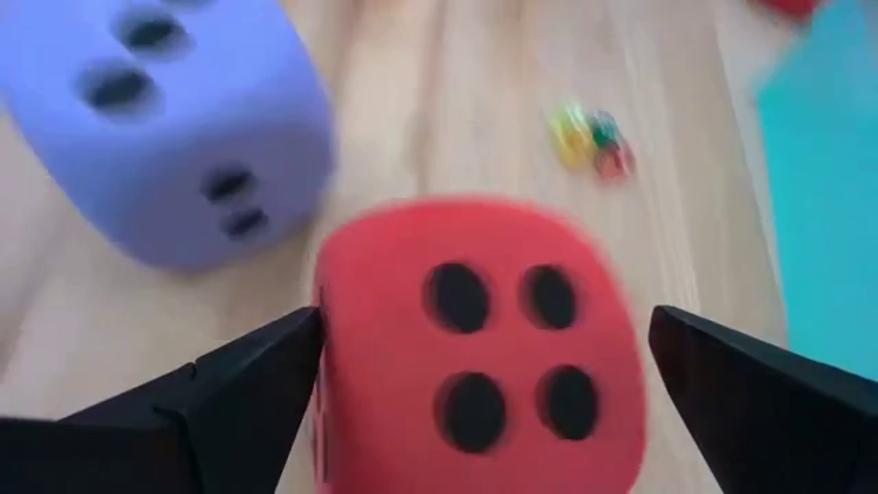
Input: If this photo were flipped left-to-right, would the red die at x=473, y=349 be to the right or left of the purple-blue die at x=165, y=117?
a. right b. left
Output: b
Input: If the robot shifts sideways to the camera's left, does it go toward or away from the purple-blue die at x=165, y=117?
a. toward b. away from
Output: a
